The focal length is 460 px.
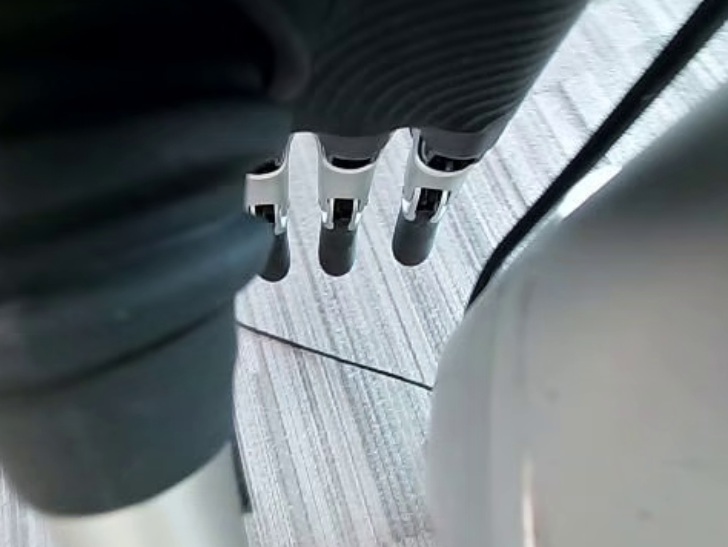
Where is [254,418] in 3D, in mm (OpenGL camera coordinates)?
(-151, -201, -616)

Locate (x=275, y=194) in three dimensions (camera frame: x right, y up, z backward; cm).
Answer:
(-2.7, 2.4, -14.1)

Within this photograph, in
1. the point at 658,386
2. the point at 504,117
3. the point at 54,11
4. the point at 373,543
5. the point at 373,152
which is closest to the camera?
the point at 54,11

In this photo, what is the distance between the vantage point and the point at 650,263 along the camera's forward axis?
9.1 centimetres

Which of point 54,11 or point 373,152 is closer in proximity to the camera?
point 54,11

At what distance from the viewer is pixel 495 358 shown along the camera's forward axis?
10.8 cm

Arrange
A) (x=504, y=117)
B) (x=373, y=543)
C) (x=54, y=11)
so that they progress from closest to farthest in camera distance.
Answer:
1. (x=54, y=11)
2. (x=504, y=117)
3. (x=373, y=543)

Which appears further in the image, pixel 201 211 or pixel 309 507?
pixel 309 507

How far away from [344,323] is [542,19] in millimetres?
559

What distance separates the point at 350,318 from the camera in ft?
2.05

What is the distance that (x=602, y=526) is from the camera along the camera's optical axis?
3.28 inches

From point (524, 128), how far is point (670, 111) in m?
0.15

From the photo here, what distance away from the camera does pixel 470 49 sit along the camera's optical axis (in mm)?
78

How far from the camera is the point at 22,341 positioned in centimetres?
4.6

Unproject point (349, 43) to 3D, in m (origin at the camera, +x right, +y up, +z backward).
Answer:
(-0.002, 0.033, -0.069)

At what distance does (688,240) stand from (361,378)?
53.0cm

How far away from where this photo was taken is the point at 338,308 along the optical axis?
631 mm

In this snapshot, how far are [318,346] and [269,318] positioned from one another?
0.09 metres

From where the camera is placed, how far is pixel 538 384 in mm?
98

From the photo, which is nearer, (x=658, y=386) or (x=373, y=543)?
(x=658, y=386)

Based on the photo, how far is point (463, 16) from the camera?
70 millimetres

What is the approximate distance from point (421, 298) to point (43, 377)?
1.872ft
